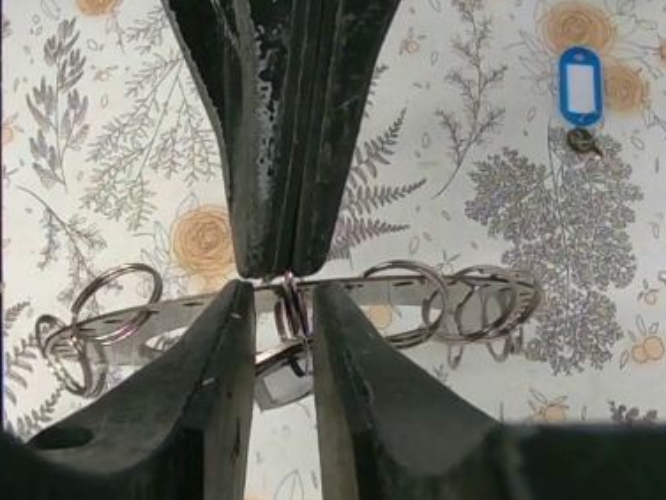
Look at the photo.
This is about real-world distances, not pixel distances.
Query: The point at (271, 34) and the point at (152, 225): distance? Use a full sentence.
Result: The distance from the point at (271, 34) to the point at (152, 225) is 30.5cm.
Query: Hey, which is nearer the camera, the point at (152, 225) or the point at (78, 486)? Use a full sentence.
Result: Between the point at (78, 486) and the point at (152, 225), the nearer to the camera turns out to be the point at (78, 486).
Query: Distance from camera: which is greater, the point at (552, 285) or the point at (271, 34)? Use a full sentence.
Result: Comparing how far the point at (552, 285) and the point at (271, 34) are from the camera, the farther is the point at (552, 285).
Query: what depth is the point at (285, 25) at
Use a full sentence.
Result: Along the camera's viewing axis, the point at (285, 25) is 11.6cm out.
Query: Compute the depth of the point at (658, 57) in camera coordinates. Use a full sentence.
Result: The photo places the point at (658, 57) at a depth of 42.7cm.
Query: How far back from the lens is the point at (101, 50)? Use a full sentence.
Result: The camera is separated from the point at (101, 50) by 44.0cm.
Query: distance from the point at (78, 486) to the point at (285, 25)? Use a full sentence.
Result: The estimated distance from the point at (285, 25) to the point at (78, 486) is 8.7cm.
